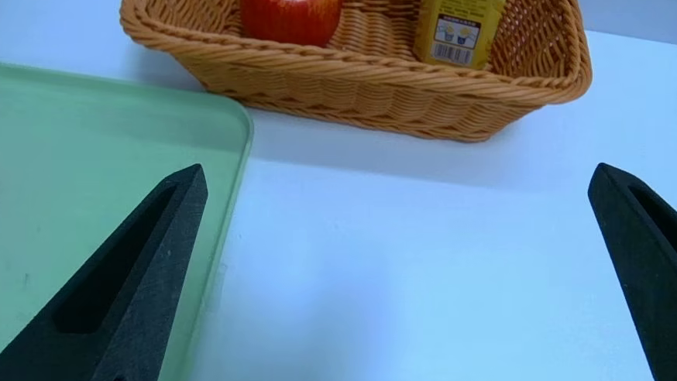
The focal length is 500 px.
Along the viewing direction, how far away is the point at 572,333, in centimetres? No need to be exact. 30 centimetres.
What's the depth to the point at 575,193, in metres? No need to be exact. That's 0.36 metres.
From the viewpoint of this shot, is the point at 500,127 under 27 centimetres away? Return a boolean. false
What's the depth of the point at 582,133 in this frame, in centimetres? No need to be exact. Its depth is about 40 centimetres.
